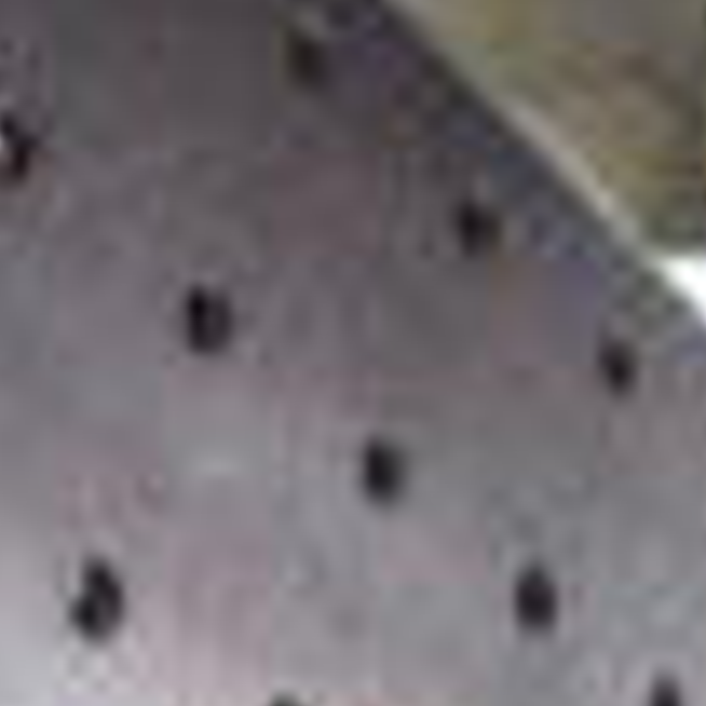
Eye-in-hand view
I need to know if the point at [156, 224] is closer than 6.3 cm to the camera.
No
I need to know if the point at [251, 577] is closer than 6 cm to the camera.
No
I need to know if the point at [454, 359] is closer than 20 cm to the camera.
Yes
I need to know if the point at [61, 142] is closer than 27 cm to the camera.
Yes
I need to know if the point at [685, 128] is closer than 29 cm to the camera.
Yes
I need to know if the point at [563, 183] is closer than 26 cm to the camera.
Yes
